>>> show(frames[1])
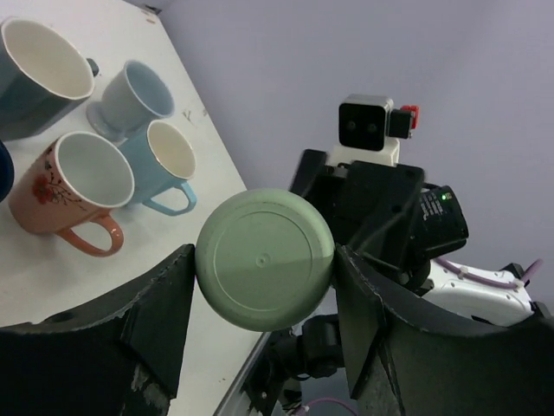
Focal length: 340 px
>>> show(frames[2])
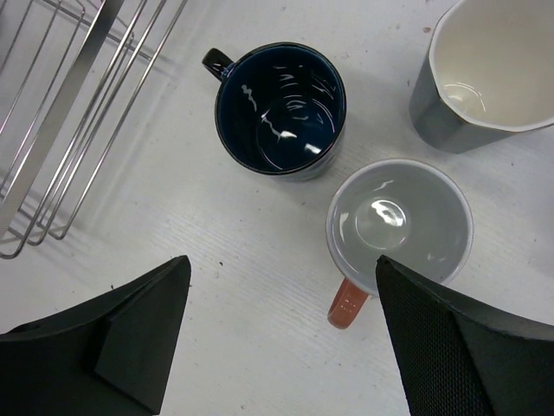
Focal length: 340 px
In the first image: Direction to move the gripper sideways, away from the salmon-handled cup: right.
